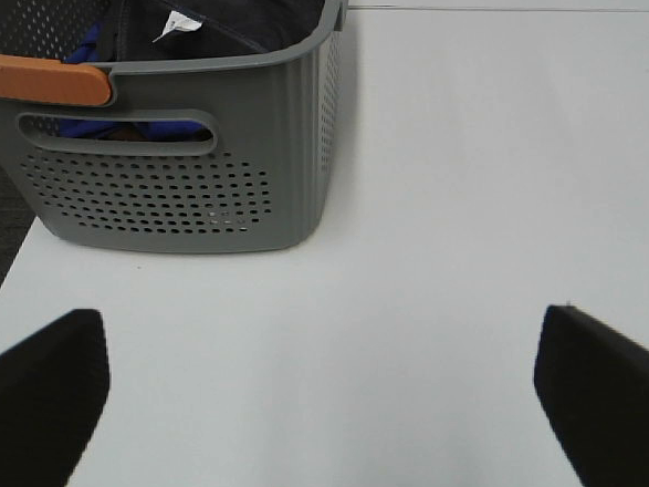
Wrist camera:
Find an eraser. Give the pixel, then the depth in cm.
No eraser in view, so I can't say.
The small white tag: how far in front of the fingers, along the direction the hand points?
Measured along the approach axis, the fingertips are short of the small white tag by 36.3cm.
